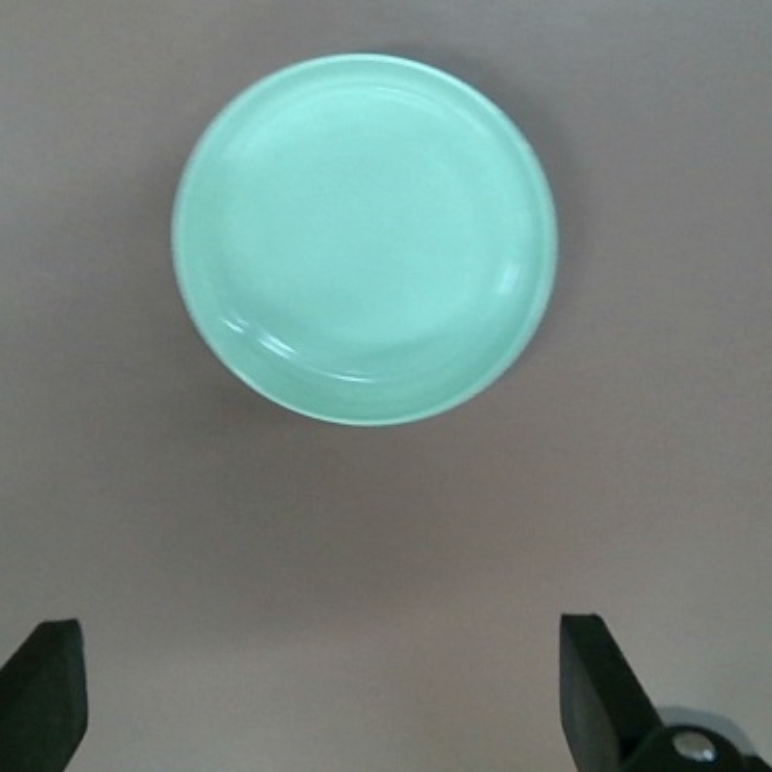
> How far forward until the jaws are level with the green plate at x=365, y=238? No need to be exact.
288 mm.
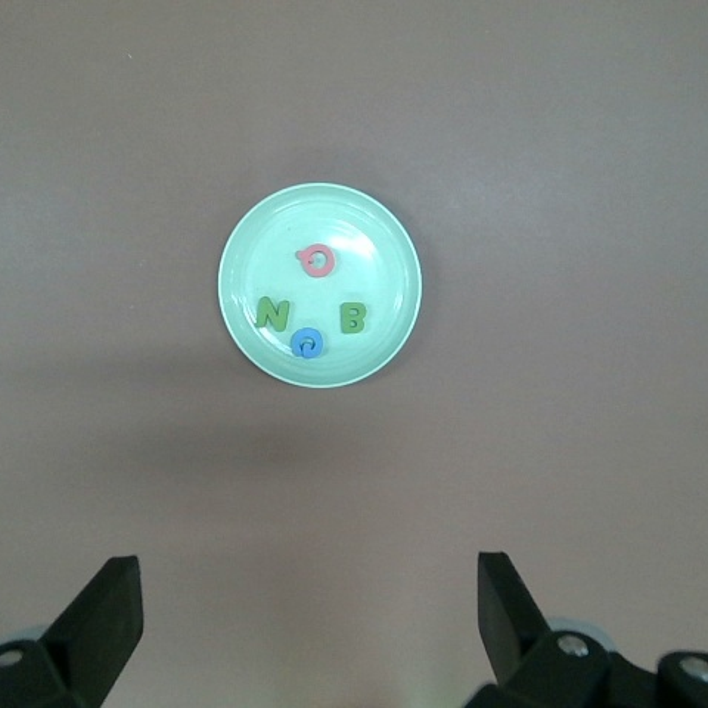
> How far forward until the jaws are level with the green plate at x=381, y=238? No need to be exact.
416 mm.
